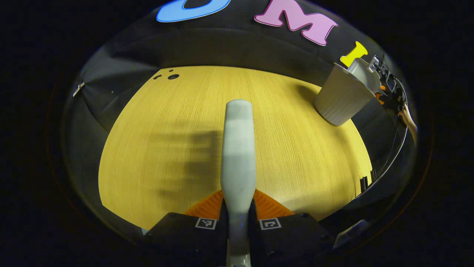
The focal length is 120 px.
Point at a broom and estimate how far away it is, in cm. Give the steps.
Pixel: (239, 148)
Edge pixels: (220, 183), (256, 183)
Apparent size = 256 − 220 = 36 px
Physical size ≈ 3.5 cm
Distance from the camera = focal length × physical size / apparent size = 120 × 3.5 / 36 = 11.7 cm
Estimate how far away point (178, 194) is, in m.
0.193
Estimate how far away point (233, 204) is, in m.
0.097
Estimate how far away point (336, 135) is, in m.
0.358
